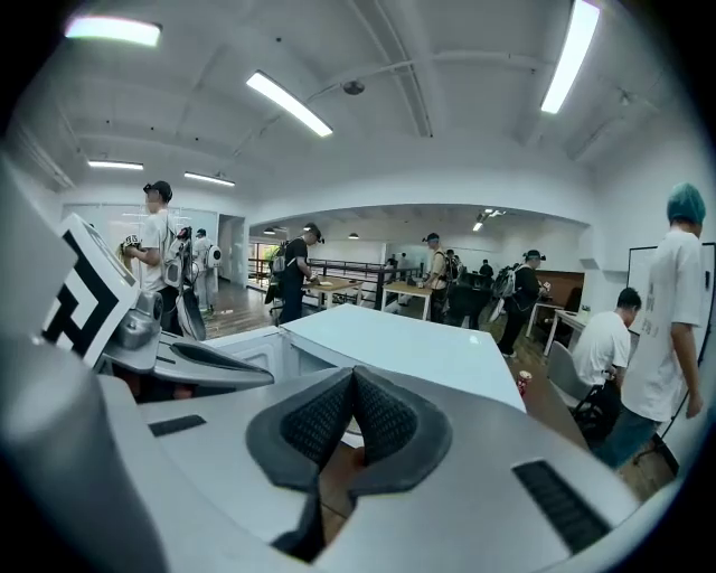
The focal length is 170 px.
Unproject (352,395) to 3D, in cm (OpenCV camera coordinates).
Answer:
(-0.2, 7.3, 9.8)

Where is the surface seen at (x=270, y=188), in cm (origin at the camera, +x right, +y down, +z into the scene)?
(-242.2, -268.2, 411.5)

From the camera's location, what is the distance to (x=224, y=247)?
5.217 meters

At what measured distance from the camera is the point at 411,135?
2.336m

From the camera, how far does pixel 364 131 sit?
2448 millimetres

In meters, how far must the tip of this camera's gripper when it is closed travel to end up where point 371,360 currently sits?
0.164

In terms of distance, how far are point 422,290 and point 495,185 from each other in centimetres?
202.4

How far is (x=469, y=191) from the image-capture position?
2.114 metres

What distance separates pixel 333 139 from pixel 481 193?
112.25 inches

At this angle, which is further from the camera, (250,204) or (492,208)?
(250,204)

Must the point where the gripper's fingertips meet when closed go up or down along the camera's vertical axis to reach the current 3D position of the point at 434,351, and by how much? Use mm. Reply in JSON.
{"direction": "down", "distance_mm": 72}

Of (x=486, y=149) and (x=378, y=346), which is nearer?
(x=378, y=346)

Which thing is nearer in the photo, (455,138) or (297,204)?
(455,138)

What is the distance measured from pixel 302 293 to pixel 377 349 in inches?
85.39

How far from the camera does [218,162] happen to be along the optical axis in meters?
3.000

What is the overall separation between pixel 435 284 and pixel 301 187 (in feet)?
11.802

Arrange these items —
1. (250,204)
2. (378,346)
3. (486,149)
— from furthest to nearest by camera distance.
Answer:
(250,204), (486,149), (378,346)

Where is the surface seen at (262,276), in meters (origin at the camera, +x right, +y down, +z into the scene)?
(-3.103, -0.210, 5.189)

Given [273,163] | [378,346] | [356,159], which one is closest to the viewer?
[378,346]

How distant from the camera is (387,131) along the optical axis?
94.39 inches

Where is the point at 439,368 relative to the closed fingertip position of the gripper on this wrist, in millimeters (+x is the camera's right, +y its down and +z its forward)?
(136, 80, 124)

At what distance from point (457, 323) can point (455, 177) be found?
2.207 metres

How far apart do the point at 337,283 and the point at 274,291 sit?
0.940 meters

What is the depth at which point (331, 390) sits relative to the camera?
0.272ft

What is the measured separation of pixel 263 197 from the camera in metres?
4.302

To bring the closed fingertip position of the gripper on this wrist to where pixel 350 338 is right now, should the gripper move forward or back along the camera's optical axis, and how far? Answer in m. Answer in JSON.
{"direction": "forward", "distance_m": 0.215}

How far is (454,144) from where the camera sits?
2052 millimetres
